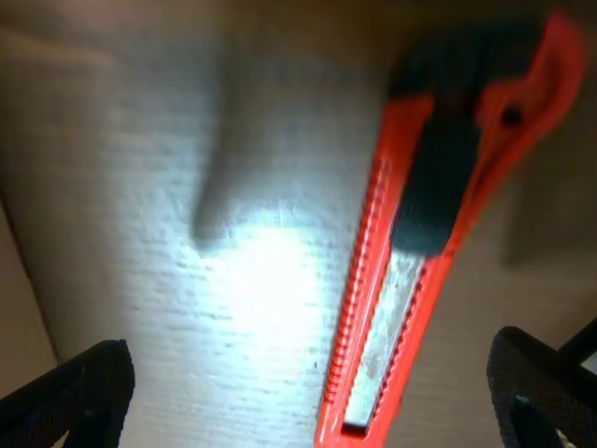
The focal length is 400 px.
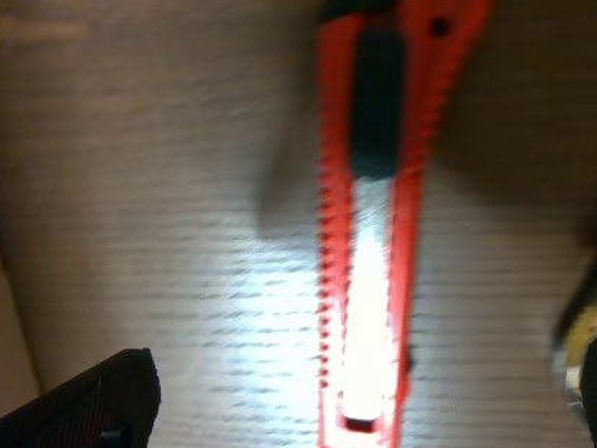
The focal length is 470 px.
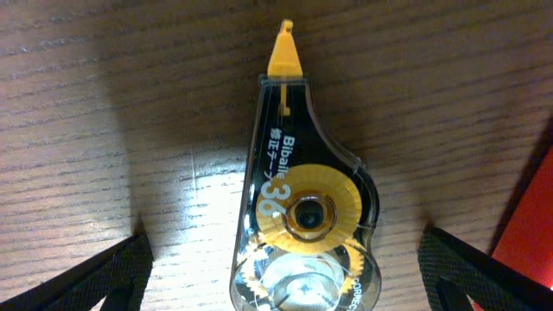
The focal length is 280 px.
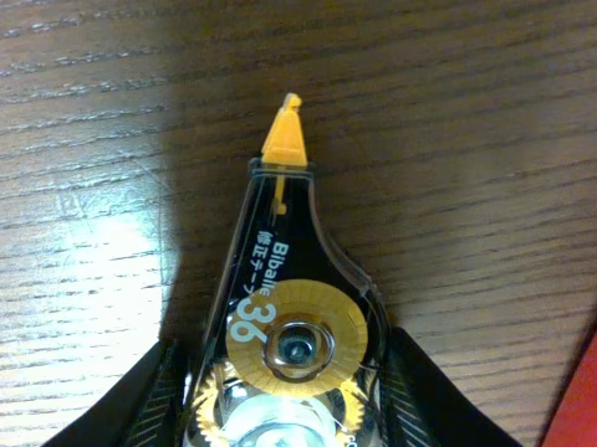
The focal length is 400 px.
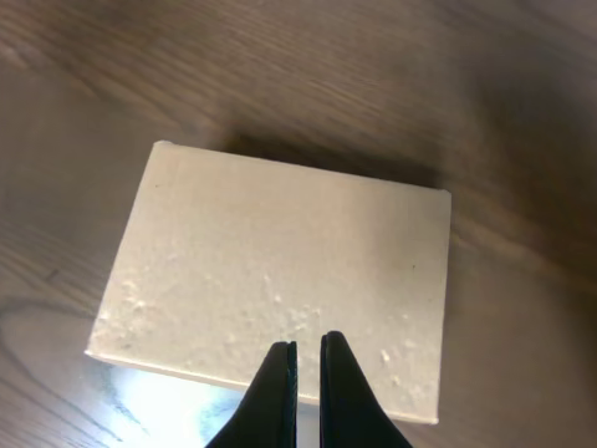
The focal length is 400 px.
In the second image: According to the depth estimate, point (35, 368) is 168mm from the camera.
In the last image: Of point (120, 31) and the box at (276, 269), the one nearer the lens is the box at (276, 269).
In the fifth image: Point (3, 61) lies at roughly 380mm from the camera.
